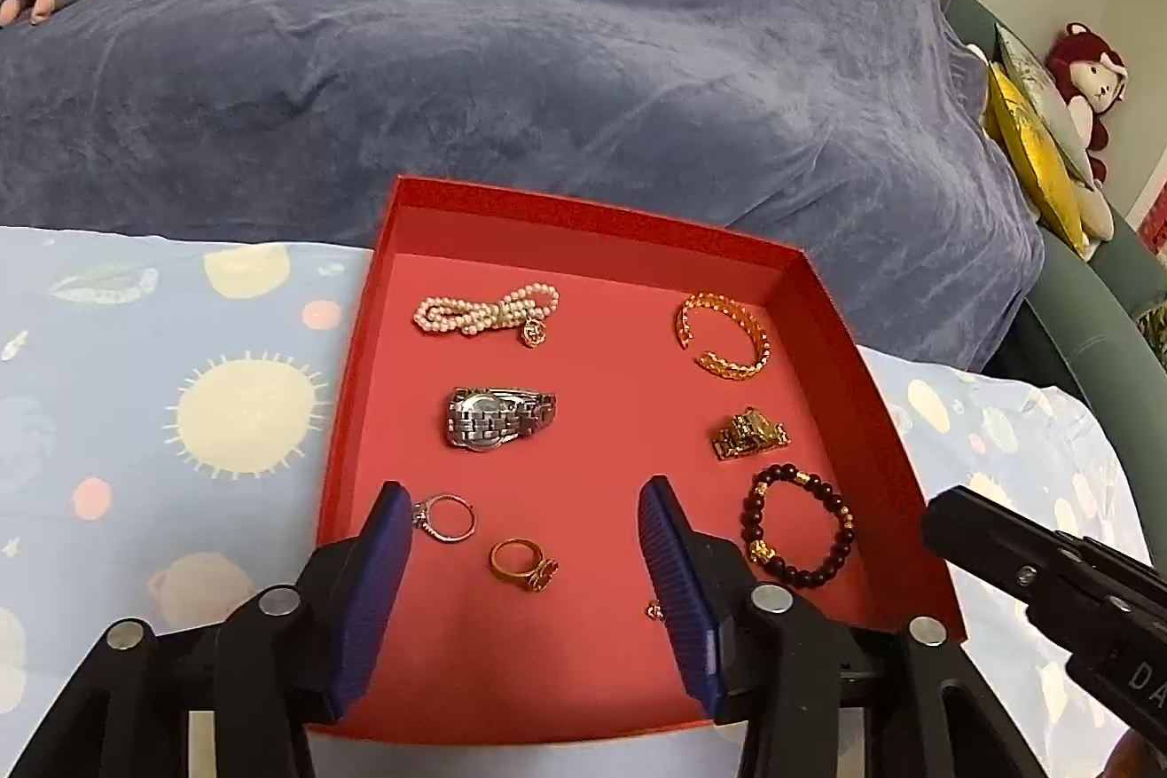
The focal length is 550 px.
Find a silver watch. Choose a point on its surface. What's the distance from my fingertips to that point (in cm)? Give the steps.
Where the fingertips would meet: pixel (527, 501), depth ≈ 13.1 cm
Silver watch: pixel (482, 417), depth ≈ 21.9 cm
Ahead = object depth - fingertip depth = 21.9 - 13.1 = 8.8 cm
Right of the fingertips ≈ -1.8 cm
Down from the fingertips ≈ -1.1 cm
Total distance = √(ahead² + right² + down²) = √(8.8² + (-1.8)² + (-1.1)²) = 9.0 cm
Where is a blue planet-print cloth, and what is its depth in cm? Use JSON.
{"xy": [104, 441], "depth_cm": 17.8}
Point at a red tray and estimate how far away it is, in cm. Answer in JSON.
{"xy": [482, 661], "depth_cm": 16.8}
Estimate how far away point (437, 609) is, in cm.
17.7
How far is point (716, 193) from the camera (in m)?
0.69
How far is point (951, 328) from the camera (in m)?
0.82
